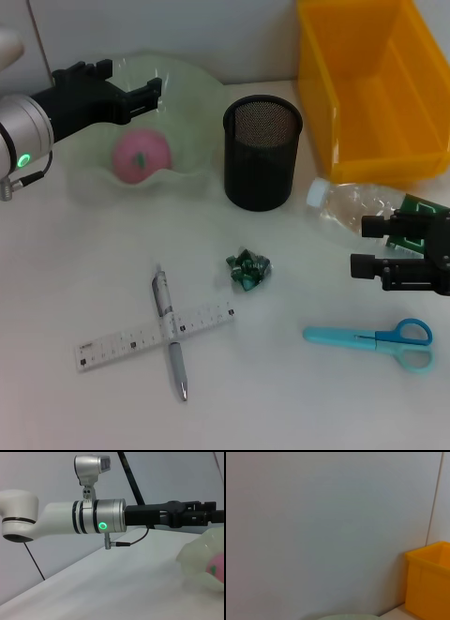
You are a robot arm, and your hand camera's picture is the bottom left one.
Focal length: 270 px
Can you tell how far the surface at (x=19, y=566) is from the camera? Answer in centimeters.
84.1
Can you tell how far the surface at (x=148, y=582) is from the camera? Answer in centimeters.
58.2
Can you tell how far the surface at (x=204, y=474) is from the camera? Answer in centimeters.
62.9
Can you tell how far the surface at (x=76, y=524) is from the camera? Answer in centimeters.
44.0
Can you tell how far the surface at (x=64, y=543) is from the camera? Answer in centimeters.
89.2
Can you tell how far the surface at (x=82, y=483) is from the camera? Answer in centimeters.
42.1
